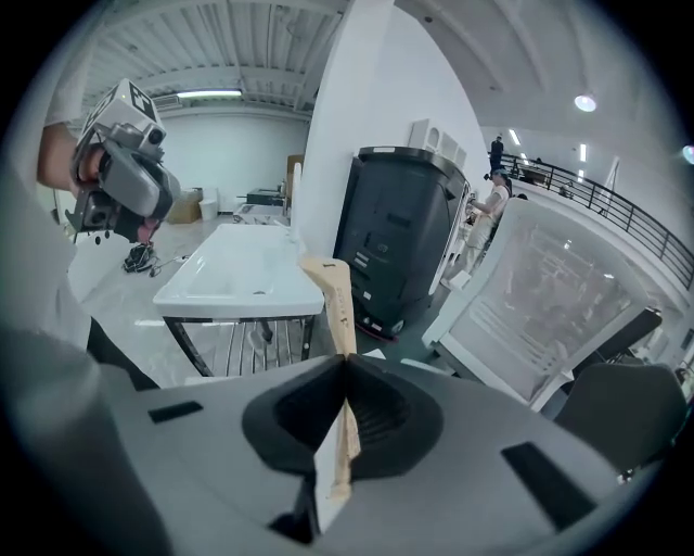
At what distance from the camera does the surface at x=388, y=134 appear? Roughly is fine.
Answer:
150 cm
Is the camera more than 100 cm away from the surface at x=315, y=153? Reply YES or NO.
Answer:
NO
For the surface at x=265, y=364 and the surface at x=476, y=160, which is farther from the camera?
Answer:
the surface at x=476, y=160
